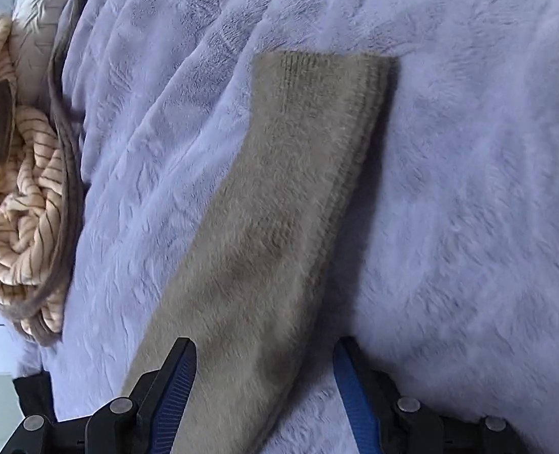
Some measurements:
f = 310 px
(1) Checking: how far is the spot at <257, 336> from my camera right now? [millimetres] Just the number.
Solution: 123
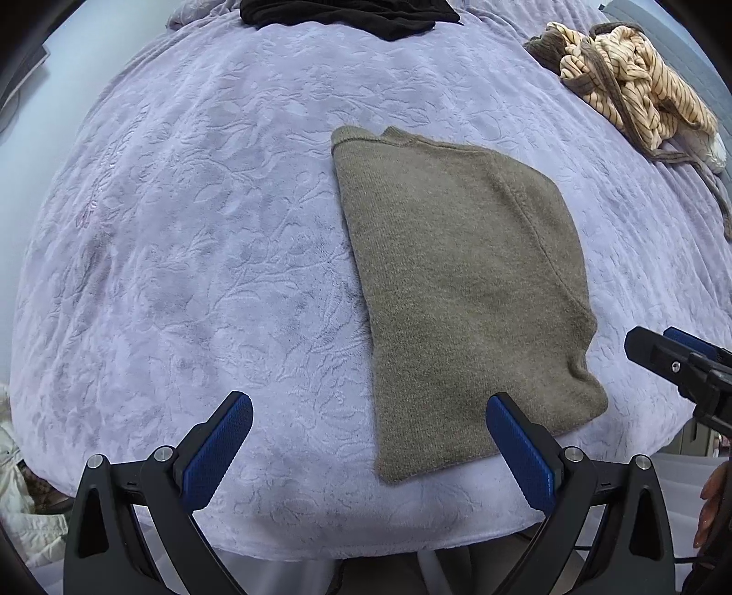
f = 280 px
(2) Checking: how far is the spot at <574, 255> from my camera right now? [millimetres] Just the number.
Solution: 237
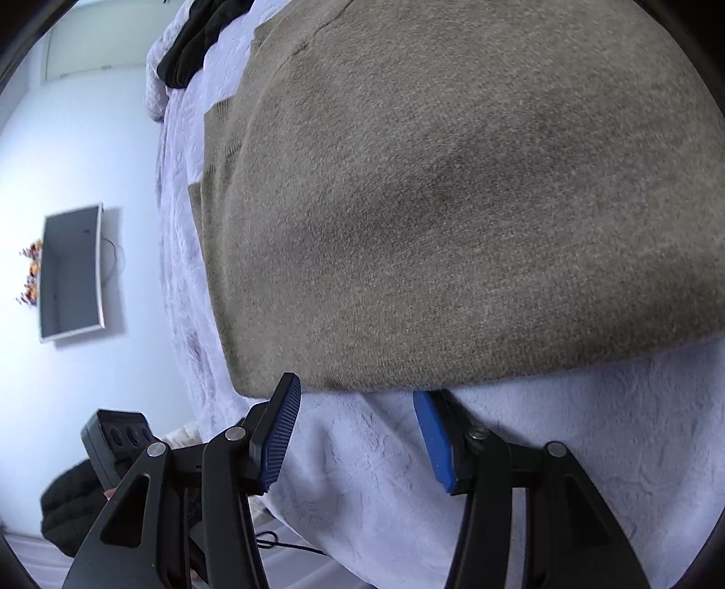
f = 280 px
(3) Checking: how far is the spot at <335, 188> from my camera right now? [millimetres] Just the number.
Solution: 110
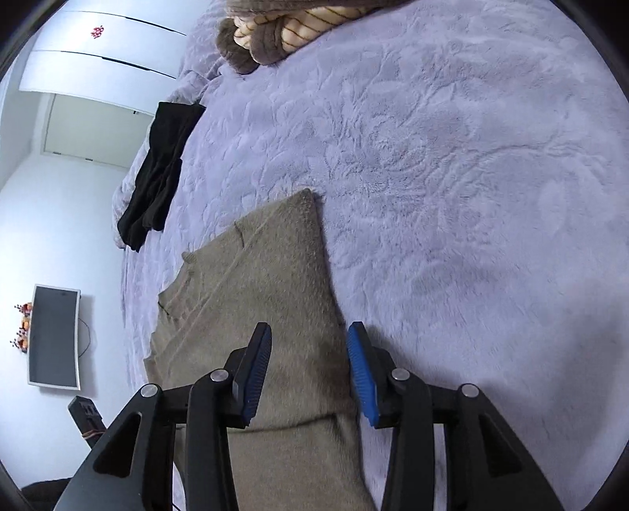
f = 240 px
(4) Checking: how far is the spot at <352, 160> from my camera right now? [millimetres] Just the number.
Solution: 133
